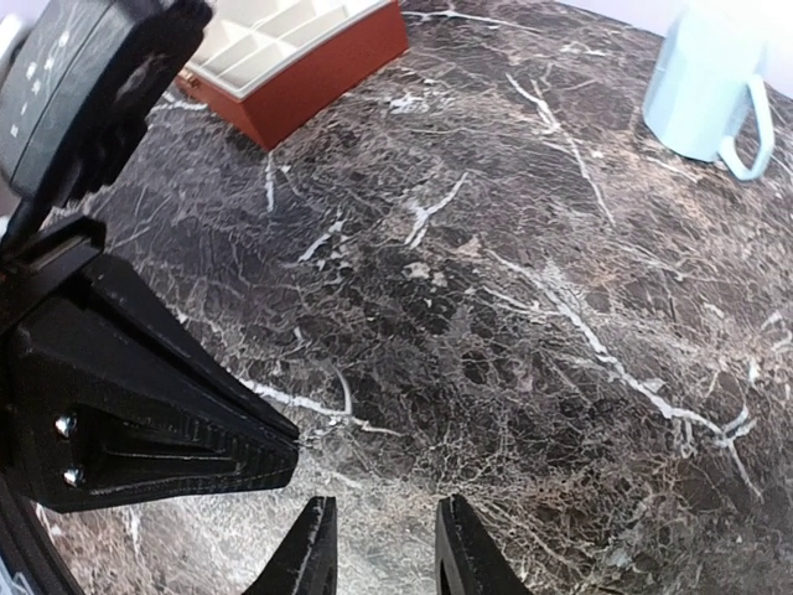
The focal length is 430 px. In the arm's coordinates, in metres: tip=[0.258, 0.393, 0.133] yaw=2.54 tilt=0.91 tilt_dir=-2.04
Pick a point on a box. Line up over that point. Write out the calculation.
Box: pixel (276, 92)
Spot straight below the gripper: (428, 502)
Offset right in the picture ≈ -0.101 m
Offset up in the picture ≈ 0.283 m
Picture right, in the arm's axes = (cos(yaw), sin(yaw)) = (cos(2.54), sin(2.54)) = (-0.824, 0.566)
Picture up, in the arm's axes = (-sin(yaw), cos(yaw)) = (-0.566, -0.824)
Move = offset right × picture right + offset up × picture up = -0.101 × (-0.824, 0.566) + 0.283 × (-0.566, -0.824) = (-0.077, -0.290) m
New position = tip + move = (0.258, 0.393) + (-0.077, -0.290) = (0.181, 0.103) m
Length of the move = √((-0.077)² + (-0.290)²) = 0.300 m
Lined up before moving (within 0.02 m)? 0.300 ≥ 0.02, so no
